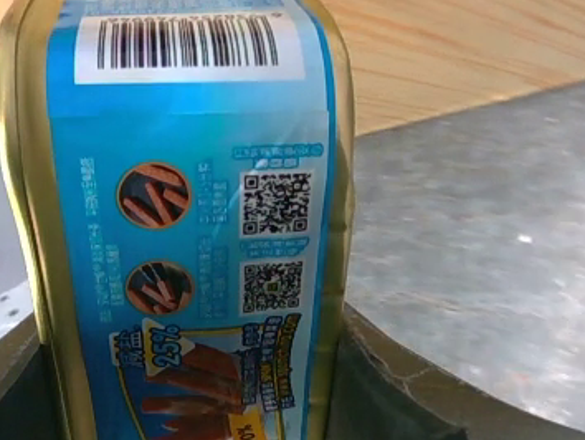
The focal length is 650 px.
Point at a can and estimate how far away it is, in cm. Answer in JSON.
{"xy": [174, 126], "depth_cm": 9.3}
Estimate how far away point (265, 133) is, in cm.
9.5
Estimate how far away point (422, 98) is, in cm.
38.6
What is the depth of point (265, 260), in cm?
10.4
